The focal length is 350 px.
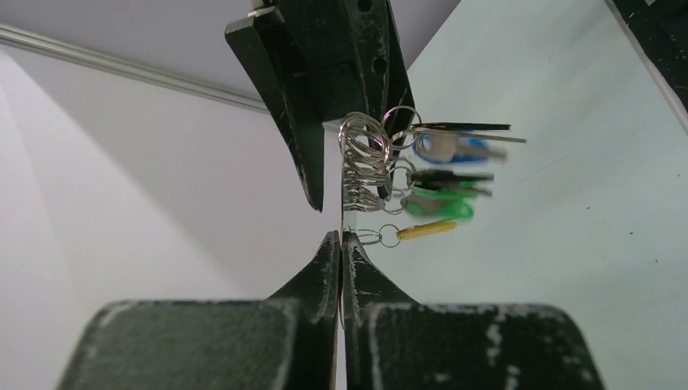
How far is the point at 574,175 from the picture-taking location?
41.6 cm

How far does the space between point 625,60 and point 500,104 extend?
0.572 ft

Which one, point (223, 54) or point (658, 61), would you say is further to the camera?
point (223, 54)

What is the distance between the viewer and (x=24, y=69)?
0.762 m

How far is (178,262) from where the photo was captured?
0.739 m

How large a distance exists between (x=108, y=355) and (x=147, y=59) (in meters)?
1.016

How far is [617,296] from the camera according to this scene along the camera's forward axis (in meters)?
0.351

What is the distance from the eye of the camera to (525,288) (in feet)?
1.473

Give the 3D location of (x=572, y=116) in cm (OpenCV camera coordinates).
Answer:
(28.2, -9.8, 43.2)

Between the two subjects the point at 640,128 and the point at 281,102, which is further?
the point at 640,128

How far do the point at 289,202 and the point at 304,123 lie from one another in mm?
705

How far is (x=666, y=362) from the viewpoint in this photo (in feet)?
1.012

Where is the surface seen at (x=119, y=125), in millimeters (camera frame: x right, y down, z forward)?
(-528, -162, 806)

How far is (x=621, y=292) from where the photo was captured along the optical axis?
34.8cm

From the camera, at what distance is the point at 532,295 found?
0.437 m

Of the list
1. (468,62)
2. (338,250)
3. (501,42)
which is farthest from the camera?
(468,62)

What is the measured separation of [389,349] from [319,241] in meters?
0.892
